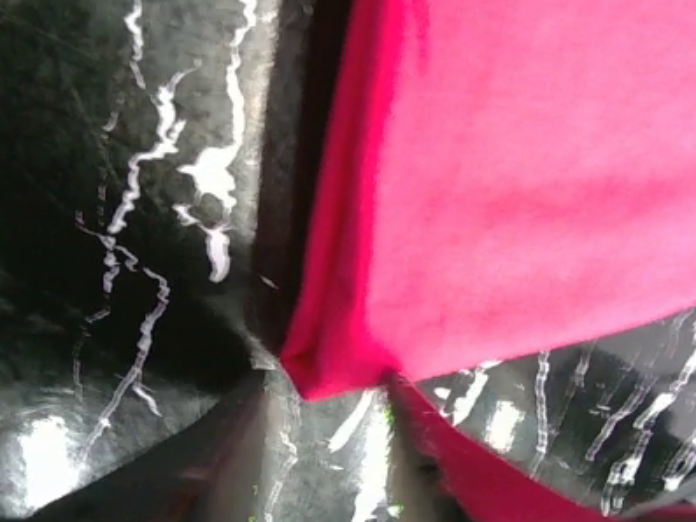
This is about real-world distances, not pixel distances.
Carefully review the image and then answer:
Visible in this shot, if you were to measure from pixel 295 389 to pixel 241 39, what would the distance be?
0.264ft

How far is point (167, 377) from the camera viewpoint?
0.443 feet

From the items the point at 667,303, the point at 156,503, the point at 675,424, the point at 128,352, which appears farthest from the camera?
the point at 675,424

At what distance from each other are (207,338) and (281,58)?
5.6 cm

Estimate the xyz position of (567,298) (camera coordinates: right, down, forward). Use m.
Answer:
(0.060, 0.011, 0.187)

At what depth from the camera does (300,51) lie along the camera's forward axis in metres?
0.120

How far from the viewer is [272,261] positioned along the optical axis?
137 millimetres

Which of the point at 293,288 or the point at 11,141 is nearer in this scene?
the point at 11,141

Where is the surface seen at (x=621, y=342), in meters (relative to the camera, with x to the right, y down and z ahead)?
(0.097, 0.029, 0.244)

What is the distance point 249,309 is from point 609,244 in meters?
0.103

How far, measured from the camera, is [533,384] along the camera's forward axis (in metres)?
0.222

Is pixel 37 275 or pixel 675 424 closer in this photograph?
pixel 37 275

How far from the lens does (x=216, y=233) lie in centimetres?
12.7

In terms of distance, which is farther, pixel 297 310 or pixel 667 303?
pixel 667 303

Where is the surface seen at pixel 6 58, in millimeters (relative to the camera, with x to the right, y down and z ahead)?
(-47, -28, 95)

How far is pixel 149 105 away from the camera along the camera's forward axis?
4.29 inches

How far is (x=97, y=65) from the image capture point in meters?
0.102

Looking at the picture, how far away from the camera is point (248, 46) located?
4.49 inches

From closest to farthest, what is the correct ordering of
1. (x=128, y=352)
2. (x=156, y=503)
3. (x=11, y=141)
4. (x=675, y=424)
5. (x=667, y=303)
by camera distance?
(x=156, y=503)
(x=11, y=141)
(x=128, y=352)
(x=667, y=303)
(x=675, y=424)

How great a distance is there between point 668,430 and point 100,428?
0.274m

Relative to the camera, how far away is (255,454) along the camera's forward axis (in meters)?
0.137

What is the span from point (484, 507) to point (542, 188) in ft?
0.321

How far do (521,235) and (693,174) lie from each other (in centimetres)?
6.6
